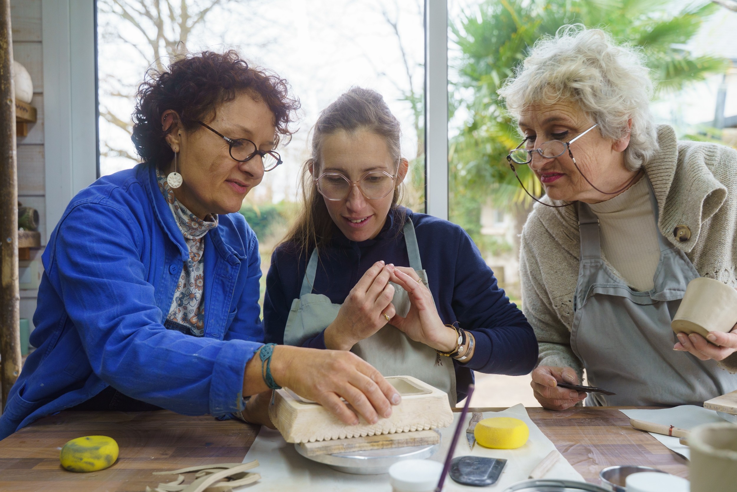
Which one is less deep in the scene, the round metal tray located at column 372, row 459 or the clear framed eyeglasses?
The round metal tray

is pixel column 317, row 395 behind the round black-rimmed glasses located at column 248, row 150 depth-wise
No

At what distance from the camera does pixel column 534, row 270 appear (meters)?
1.38 m

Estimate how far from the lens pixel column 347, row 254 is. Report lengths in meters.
1.33 m

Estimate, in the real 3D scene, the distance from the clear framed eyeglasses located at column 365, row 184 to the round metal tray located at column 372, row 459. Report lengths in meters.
0.52 m

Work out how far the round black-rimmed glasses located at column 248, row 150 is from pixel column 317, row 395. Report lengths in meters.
0.47 m

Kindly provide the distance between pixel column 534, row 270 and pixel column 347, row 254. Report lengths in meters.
0.36 m

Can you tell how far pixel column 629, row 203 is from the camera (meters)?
1.31 m

